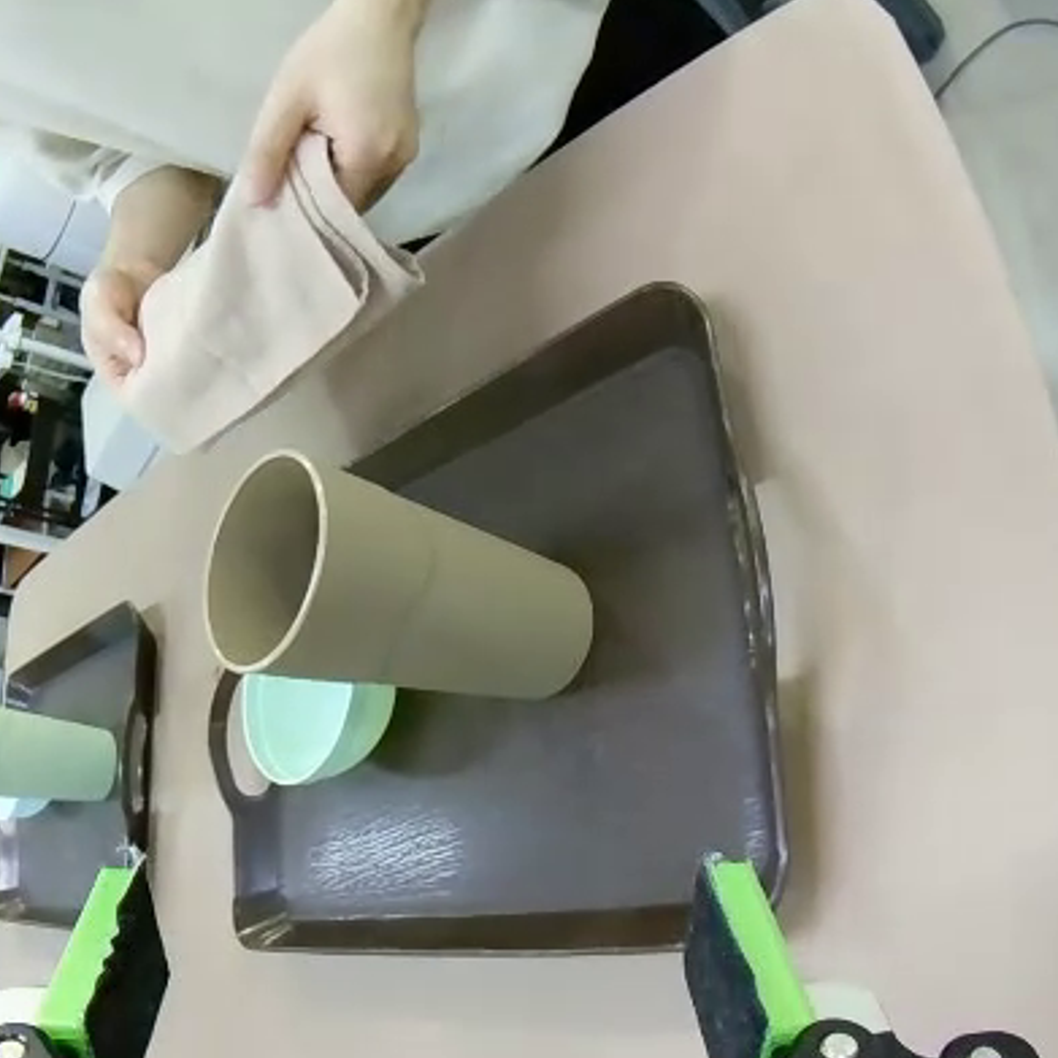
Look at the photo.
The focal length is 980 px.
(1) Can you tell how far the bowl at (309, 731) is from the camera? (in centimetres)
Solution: About 54.1 centimetres.
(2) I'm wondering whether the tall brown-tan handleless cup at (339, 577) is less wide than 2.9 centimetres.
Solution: No.
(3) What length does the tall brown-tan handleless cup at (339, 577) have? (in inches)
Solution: About 6.5 inches.
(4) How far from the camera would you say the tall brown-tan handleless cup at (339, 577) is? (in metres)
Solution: About 0.338 metres.
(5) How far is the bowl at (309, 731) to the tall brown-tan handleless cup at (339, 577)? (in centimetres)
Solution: About 22.1 centimetres.
